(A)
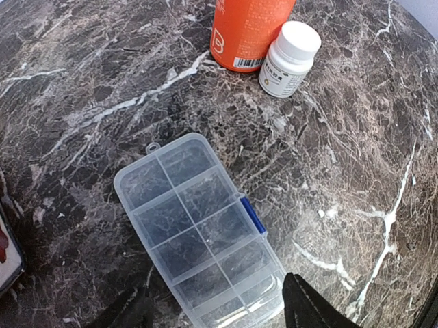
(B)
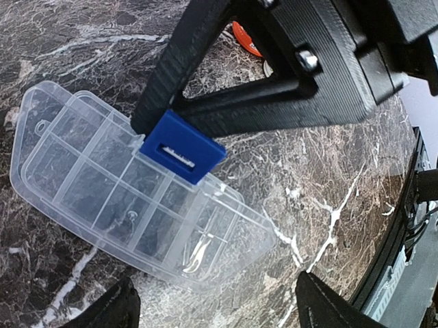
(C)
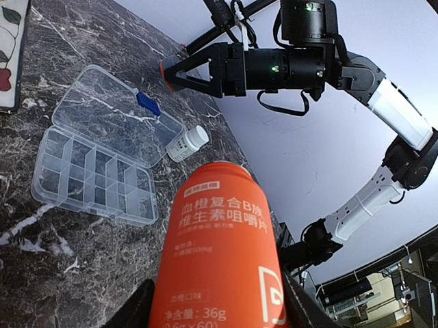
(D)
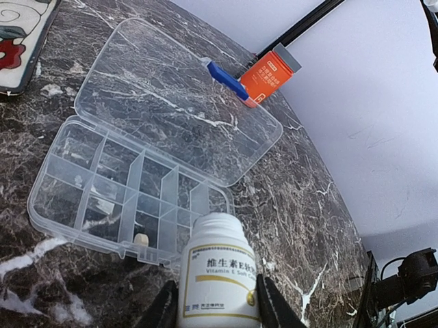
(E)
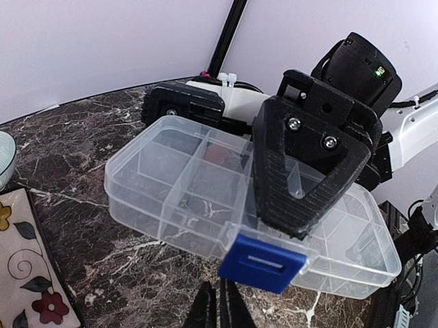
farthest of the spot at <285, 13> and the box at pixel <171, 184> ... the spot at <285, 13>
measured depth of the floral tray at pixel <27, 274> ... 18.7 cm
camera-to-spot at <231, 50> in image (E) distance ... 74.7 cm
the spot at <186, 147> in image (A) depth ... 16.5 cm
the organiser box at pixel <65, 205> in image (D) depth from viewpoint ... 10.2 cm
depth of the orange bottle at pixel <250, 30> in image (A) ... 13.8 cm
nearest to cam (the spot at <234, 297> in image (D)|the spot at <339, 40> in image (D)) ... the spot at <234, 297> in image (D)
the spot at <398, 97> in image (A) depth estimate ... 20.1 cm
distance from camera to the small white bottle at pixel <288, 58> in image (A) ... 13.9 cm
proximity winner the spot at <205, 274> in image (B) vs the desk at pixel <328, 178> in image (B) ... the spot at <205, 274> in image (B)
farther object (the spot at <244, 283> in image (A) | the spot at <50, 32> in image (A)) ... the spot at <50, 32> in image (A)
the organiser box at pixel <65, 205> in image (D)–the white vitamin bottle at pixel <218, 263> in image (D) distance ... 8.1 cm
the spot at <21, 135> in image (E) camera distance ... 32.8 cm
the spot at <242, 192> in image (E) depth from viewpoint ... 9.0 cm
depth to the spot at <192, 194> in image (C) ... 10.7 cm
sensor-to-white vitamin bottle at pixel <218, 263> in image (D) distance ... 8.4 cm
